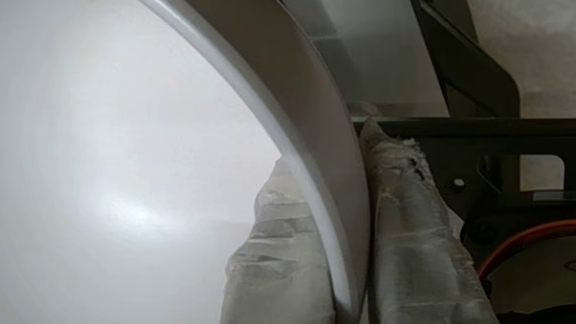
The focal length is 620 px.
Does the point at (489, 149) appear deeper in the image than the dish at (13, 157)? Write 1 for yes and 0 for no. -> 1
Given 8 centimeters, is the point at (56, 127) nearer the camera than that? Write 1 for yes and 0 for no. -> 0
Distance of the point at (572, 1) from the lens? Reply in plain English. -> About 62.6 centimeters from the camera.
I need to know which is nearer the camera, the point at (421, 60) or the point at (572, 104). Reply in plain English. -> the point at (421, 60)
